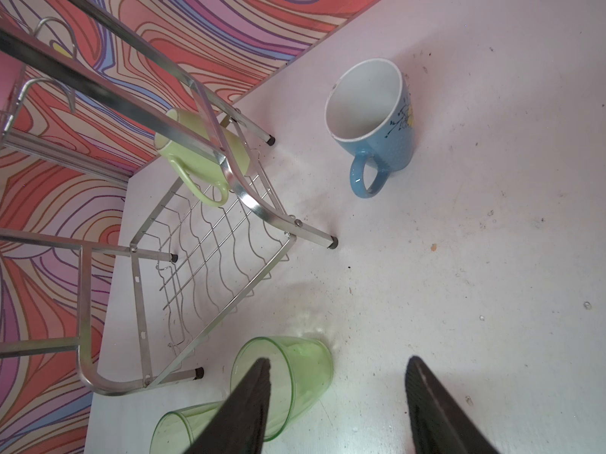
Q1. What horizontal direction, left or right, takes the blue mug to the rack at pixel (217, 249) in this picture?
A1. left

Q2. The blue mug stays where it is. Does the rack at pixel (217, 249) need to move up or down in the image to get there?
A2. up

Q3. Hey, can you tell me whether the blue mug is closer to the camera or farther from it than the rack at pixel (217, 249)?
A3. closer

